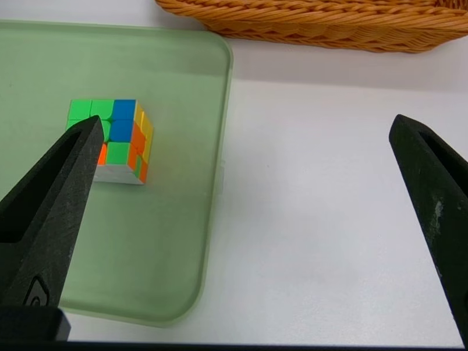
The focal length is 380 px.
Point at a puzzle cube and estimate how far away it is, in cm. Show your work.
Pixel: (128, 127)
Edges: (110, 99), (110, 181)
Size in the image = 181 - 99 = 82 px
Physical size ≈ 7.0 cm
Depth = focal length * physical size / size in the image = 380 * 7.0 / 82 = 32.4 cm
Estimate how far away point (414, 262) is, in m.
0.30
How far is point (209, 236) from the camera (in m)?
0.32
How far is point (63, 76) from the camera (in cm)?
38.6
